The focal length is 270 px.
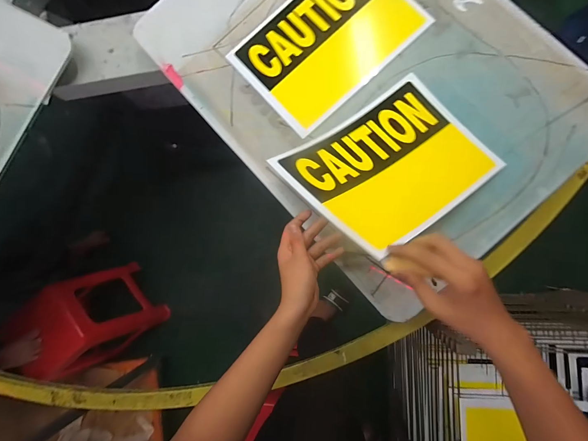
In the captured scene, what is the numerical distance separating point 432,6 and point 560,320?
961 millimetres

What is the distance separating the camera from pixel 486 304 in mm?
300

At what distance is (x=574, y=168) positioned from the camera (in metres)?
0.49

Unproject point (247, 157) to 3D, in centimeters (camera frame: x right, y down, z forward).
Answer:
(-9.3, -12.7, 55.5)

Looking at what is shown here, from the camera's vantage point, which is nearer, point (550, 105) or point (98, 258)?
point (550, 105)

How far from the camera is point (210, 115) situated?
575mm

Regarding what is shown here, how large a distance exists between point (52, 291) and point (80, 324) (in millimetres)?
210

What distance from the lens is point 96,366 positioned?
1126mm

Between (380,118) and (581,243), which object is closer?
(380,118)

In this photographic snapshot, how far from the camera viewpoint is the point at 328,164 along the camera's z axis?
0.48 m

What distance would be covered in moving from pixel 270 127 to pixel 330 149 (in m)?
0.14

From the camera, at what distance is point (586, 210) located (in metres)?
1.38

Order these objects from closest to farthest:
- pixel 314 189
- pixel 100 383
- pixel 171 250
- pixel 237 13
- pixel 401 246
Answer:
1. pixel 401 246
2. pixel 314 189
3. pixel 237 13
4. pixel 100 383
5. pixel 171 250

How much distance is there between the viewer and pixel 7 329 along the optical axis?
3.194 feet

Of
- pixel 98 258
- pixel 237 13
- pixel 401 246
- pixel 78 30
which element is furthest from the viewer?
pixel 98 258

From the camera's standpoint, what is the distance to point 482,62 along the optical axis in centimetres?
52.6

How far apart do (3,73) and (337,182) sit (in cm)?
82.3

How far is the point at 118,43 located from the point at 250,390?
0.81m

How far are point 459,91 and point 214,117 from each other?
48.6cm

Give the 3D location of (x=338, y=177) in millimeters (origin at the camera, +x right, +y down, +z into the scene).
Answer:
(75, -73, 462)

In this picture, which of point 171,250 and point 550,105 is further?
point 171,250

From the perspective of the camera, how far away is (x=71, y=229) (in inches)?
47.38

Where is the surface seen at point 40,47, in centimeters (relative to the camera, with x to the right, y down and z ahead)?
(-61.1, -41.7, 67.3)
